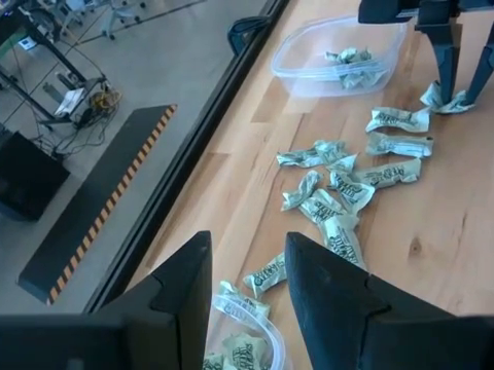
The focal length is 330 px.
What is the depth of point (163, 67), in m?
2.88
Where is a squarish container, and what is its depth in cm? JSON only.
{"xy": [311, 75], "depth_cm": 38.3}
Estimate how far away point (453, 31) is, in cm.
28.3
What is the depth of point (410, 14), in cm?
31.0
